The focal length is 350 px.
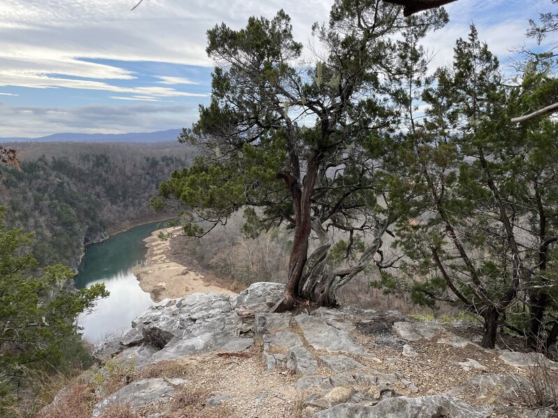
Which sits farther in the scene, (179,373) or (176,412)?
(179,373)

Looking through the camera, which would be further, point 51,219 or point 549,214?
point 51,219

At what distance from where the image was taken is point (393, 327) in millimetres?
6086

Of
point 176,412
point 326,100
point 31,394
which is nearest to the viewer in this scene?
point 176,412

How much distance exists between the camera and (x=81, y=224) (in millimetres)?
48812

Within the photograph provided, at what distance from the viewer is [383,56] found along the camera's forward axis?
6.30 metres

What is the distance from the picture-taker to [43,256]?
3125 cm

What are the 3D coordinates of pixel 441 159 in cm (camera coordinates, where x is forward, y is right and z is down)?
(467, 217, -67)

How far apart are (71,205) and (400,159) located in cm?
5503

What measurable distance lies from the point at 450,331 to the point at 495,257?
4.87 feet

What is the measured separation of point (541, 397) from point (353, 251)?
6.32m

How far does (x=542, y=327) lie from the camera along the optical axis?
5492mm

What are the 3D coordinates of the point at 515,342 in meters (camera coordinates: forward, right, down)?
(5.98, 4.04, 2.29)

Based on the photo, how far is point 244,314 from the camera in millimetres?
7625

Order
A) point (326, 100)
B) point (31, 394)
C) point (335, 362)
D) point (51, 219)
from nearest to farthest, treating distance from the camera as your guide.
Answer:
point (335, 362)
point (326, 100)
point (31, 394)
point (51, 219)

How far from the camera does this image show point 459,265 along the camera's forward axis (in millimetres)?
6414

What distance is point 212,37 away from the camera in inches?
271

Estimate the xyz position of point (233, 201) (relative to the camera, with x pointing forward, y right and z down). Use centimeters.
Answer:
(590, -77, -12)

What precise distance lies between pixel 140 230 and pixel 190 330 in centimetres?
5271

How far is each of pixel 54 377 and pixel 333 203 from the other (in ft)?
21.1

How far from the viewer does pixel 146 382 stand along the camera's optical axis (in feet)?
14.4

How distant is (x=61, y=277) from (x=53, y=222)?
39732 millimetres

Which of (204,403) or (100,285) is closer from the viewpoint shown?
(204,403)
